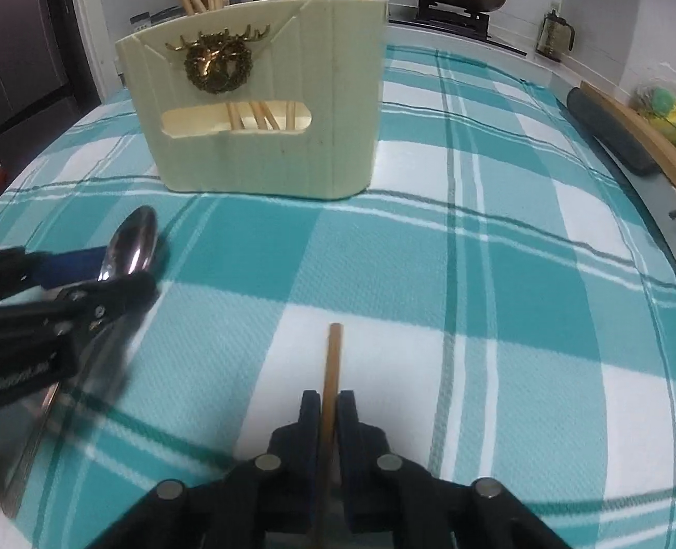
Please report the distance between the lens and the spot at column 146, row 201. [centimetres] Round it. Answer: Maybe 20 centimetres.
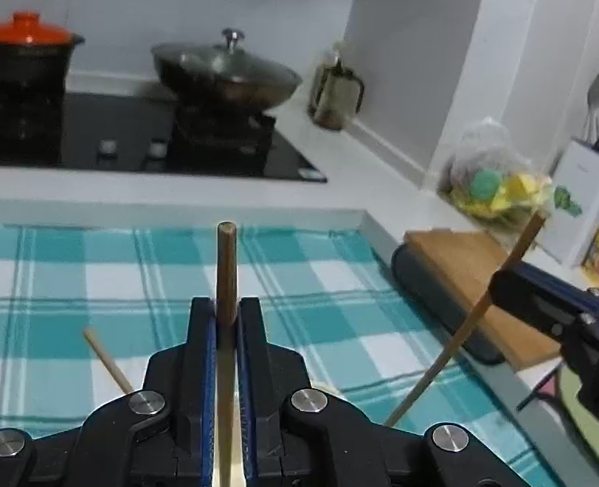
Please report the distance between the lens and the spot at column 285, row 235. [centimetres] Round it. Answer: Maybe 78 centimetres.
